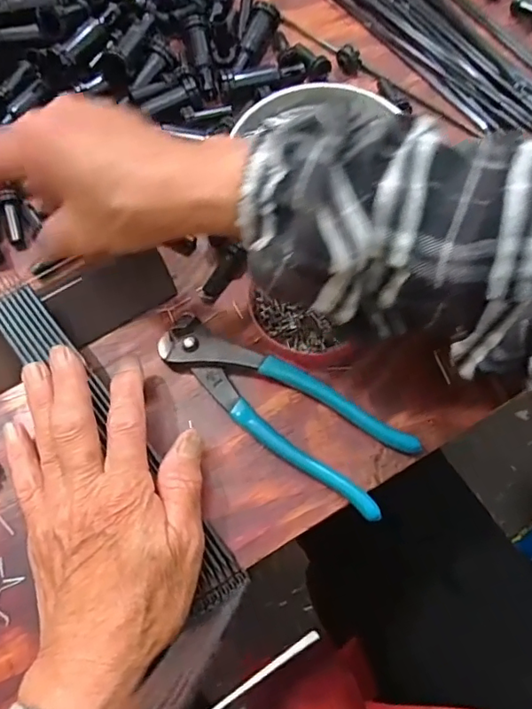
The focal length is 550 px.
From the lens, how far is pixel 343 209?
232 mm

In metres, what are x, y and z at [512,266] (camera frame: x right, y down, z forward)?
(0.100, -0.036, 0.225)

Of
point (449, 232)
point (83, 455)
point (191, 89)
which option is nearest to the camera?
point (449, 232)

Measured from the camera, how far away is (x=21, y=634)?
0.30m

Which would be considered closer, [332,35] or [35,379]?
[35,379]

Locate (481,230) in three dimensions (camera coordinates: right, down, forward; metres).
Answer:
(0.087, -0.050, 0.222)

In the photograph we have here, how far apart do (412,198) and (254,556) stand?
203mm

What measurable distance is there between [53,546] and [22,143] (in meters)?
0.20

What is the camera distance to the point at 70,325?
37.3 centimetres

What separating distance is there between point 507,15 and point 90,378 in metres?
0.43

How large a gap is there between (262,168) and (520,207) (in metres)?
0.11

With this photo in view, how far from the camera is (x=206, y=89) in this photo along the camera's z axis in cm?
42.1

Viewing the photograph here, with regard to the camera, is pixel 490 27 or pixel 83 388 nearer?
pixel 83 388

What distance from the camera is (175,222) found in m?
0.26

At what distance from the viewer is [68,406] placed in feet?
0.96

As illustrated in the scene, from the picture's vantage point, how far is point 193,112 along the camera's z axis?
1.324 feet

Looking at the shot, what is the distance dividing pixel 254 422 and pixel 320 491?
5.4 centimetres

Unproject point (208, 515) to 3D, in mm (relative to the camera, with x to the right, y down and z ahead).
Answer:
(-33, 92, 315)

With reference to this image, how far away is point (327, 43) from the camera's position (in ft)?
1.46

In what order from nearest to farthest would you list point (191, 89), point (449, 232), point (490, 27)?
point (449, 232)
point (191, 89)
point (490, 27)

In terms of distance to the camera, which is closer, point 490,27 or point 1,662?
point 1,662

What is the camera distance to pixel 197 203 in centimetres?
25.4

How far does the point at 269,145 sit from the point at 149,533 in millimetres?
191
